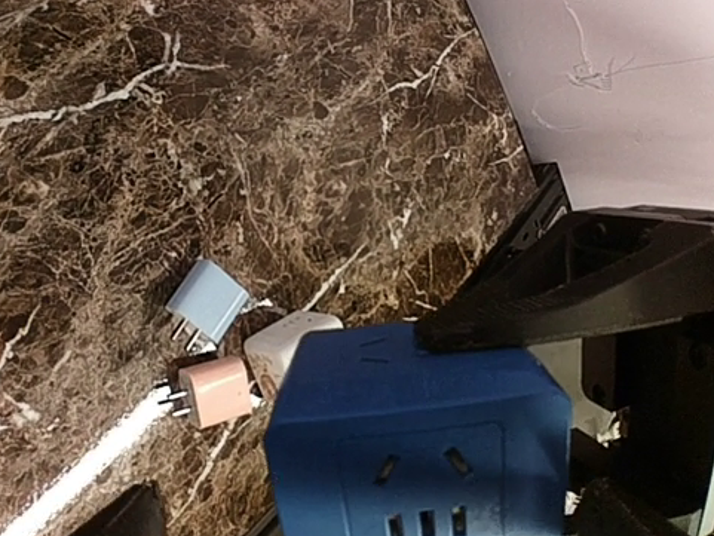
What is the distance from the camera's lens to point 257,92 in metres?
0.380

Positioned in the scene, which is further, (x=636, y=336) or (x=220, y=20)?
(x=220, y=20)

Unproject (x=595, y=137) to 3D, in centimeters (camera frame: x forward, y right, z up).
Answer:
(64.5, 33.5, 18.1)

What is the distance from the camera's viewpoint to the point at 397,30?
19.04 inches

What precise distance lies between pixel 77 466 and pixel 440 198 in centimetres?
41.9

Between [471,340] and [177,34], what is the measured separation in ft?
1.073

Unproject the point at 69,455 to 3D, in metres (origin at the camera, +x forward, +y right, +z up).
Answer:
(0.286, -0.191, -0.125)

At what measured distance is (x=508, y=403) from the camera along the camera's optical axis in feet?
0.292

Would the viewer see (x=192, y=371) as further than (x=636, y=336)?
Yes

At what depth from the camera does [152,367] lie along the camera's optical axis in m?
0.329

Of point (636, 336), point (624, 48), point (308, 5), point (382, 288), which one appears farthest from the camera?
point (624, 48)

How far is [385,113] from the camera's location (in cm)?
47.4

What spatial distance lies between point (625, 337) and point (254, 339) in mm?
273

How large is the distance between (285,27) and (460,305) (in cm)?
35.3

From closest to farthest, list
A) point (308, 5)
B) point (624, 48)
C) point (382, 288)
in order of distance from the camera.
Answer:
point (308, 5), point (382, 288), point (624, 48)

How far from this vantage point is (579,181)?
0.709 m

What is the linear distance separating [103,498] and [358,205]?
318mm

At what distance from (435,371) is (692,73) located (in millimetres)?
607

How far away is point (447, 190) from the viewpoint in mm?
538

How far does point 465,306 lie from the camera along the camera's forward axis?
0.123 m

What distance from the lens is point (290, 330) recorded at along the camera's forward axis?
1.189 feet

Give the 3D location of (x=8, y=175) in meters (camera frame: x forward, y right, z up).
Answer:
(0.260, -0.215, 0.054)

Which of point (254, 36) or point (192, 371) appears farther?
point (254, 36)
